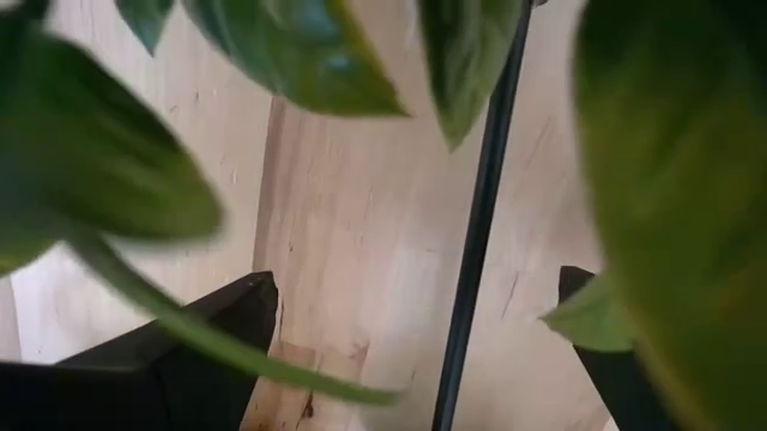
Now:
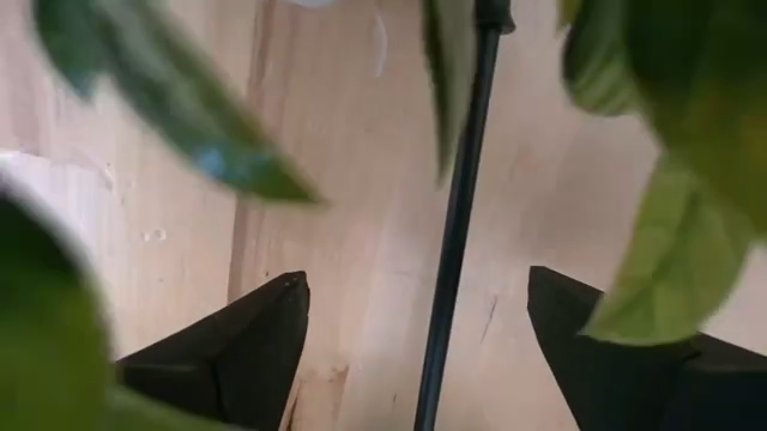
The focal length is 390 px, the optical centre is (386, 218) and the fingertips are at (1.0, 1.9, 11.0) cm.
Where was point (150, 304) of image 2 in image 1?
[176, 276]
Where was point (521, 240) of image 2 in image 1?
[544, 218]
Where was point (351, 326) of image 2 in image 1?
[373, 301]
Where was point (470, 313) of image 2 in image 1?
[491, 290]
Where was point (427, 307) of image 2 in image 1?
[451, 287]
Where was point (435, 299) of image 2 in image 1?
[459, 285]
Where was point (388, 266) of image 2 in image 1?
[412, 243]
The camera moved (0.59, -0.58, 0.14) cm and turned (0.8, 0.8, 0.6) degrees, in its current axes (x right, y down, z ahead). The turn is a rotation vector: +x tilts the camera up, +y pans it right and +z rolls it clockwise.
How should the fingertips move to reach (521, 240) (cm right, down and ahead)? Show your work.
Same point in image 1: (544, 218)
Lens distortion: small
Corrected for the turn = (544, 218) rotated by (-0.8, -0.8, -0.6) degrees = (538, 222)
Disparity in y = 222 - 240 = -18 px
Pixels from centre = 222 - 218 = 4 px
Depth = (focal length · move down - pixels from centre · move ahead) / disparity = (390 · (-0.58) - 4 · 0.14) / (-18) = (-226.2 - 0.56) / (-18) = -226.76 / (-18) = 12.6 cm
Right of the camera = (x - centre x) · depth / focal length = (521 - 386) · 12.6 / 390 = 4.4 cm
Down from the camera = (y - centre y) · depth / focal length = (240 - 218) · 12.6 / 390 = 0.7 cm
From the fingertips = (right, down, depth) - fingertips = (4.4, 0.7, 12.6) - (1.0, 1.9, 11.0) = (3.4, -1.2, 1.6) cm
Is that point where the fingertips would close? no
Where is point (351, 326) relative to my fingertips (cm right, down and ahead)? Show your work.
Same point in image 1: (373, 301)
Lens distortion: small
Corrected for the turn = (373, 301) rotated by (-0.8, -0.8, -0.6) degrees = (368, 307)
Disparity in y = 307 - 326 = -19 px
Pixels from centre = 307 - 218 = 89 px
Depth = (focal length · move down - pixels from centre · move ahead) / disparity = (390 · (-0.58) - 89 · 0.14) / (-19) = (-226.2 - 12.46) / (-19) = -238.66 / (-19) = 12.6 cm
Right of the camera = (x - centre x) · depth / focal length = (351 - 386) · 12.6 / 390 = -1.1 cm
Down from the camera = (y - centre y) · depth / focal length = (326 - 218) · 12.6 / 390 = 3.5 cm
From the fingertips = (right, down, depth) - fingertips = (-1.1, 3.5, 12.6) - (1.0, 1.9, 11.0) = (-2.1, 1.6, 1.6) cm
Is that point where the fingertips would close? no
